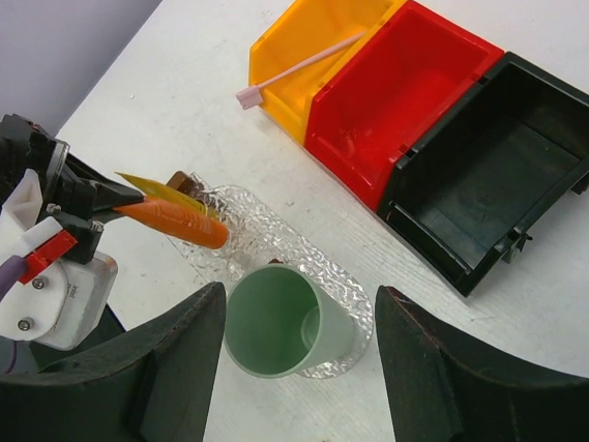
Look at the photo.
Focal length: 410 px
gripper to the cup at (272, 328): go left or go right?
Left.

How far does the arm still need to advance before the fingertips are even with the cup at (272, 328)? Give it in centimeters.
Still 10.5 cm.

